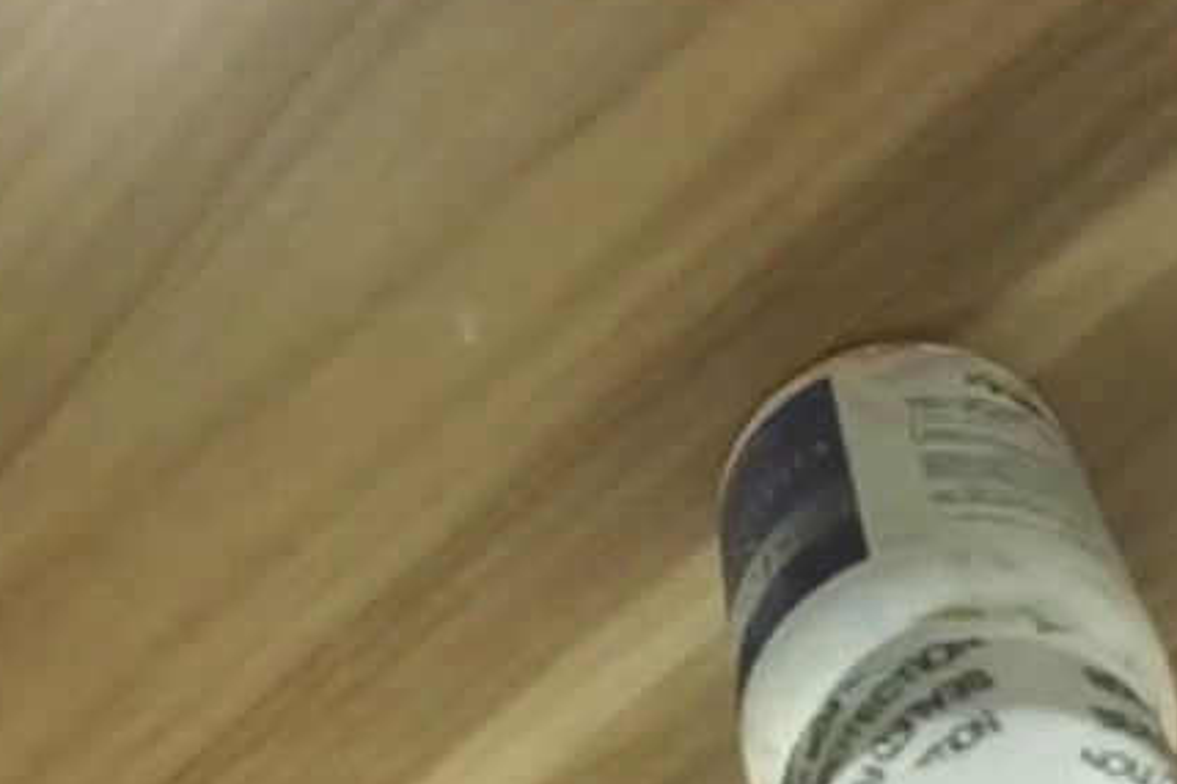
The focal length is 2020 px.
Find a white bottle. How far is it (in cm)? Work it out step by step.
Location: (944, 639)
Endpoints: (740, 717), (1161, 652)
Apparent size = √((1161 − 740)² + (717 − 652)²) = 426 px
Physical size ≈ 4.3 cm
Distance from the camera = focal length × physical size / apparent size = 2020 × 4.3 / 426 = 20.4 cm
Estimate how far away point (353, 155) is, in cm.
24.8
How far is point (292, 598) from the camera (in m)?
0.281
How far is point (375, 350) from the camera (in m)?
0.261
